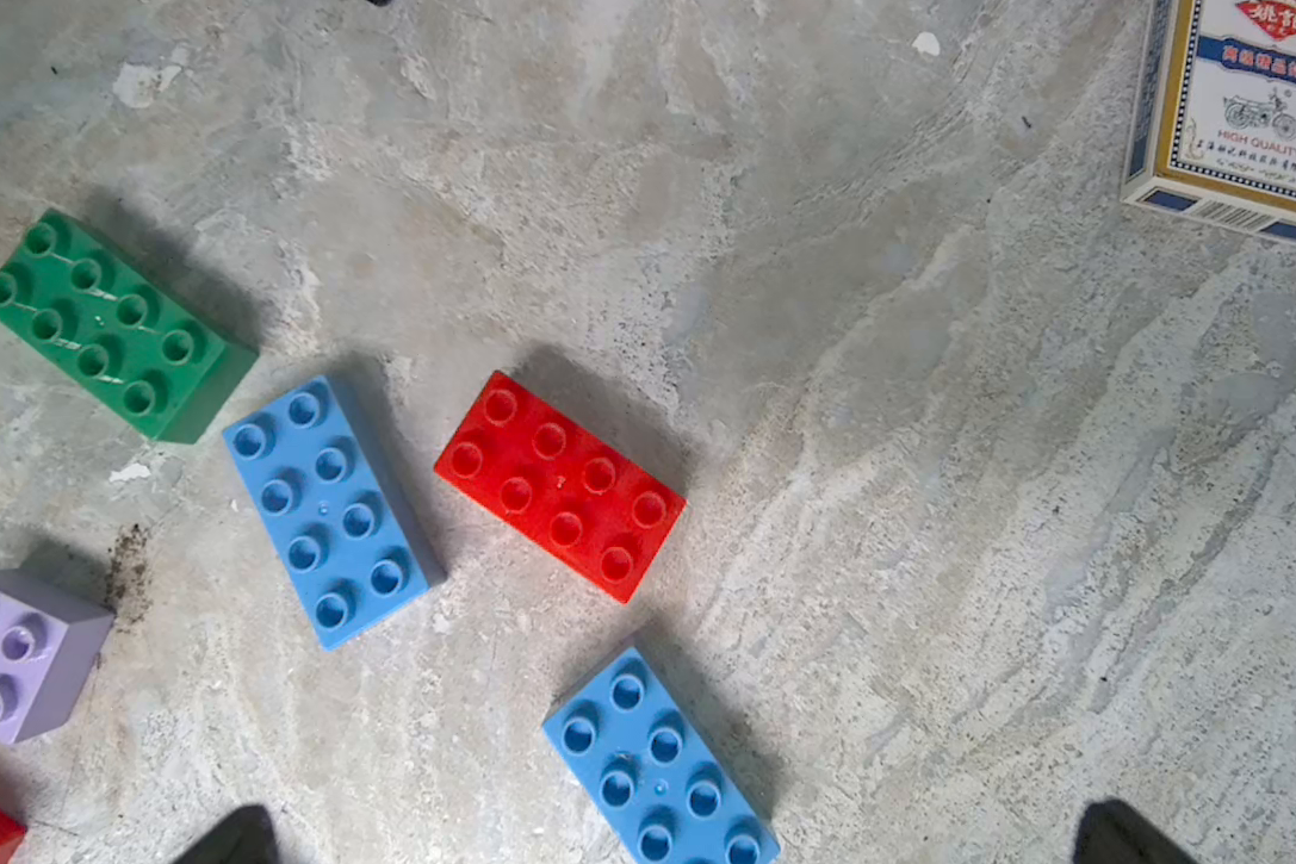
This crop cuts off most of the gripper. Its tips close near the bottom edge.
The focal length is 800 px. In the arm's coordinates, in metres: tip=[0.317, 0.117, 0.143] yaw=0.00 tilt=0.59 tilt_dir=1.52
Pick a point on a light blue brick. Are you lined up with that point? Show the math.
Light blue brick: pixel (622, 737)
Going straight down, the gripper lands at: (650, 639)
Offset right in the image ≈ -0.008 m
Offset up in the image ≈ -0.020 m
Image right, in the arm's axes = (cos(yaw), sin(yaw)) = (cos(0.00), sin(0.00)) = (1.000, 0.000)
Image up, in the arm's axes = (-sin(yaw), cos(yaw)) = (0.000, 1.000)
Move = offset right · image right + offset up · image up = -0.008 · (1.000, 0.000) + (-0.020) · (0.000, 1.000) = (-0.008, -0.020) m
Target = tip + move = (0.317, 0.117) + (-0.008, -0.020) = (0.309, 0.097) m
Length of the move = √((-0.008)² + (-0.020)²) = 0.022 m
Lined up (within 0.02 m)? 0.022 ≥ 0.02, so no
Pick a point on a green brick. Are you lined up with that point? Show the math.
Green brick: pixel (66, 294)
Going straight down, the gripper lands at: (650, 639)
Offset right in the image ≈ -0.162 m
Offset up in the image ≈ 0.088 m
Image right, in the arm's axes = (cos(yaw), sin(yaw)) = (cos(0.00), sin(0.00)) = (1.000, 0.000)
Image up, in the arm's axes = (-sin(yaw), cos(yaw)) = (0.000, 1.000)
Move = offset right · image right + offset up · image up = -0.162 · (1.000, 0.000) + 0.088 · (0.000, 1.000) = (-0.162, 0.088) m
Target = tip + move = (0.317, 0.117) + (-0.162, 0.088) = (0.155, 0.205) m
Length of the move = √((-0.162)² + 0.088²) = 0.184 m
Lined up (within 0.02 m)? 0.184 ≥ 0.02, so no
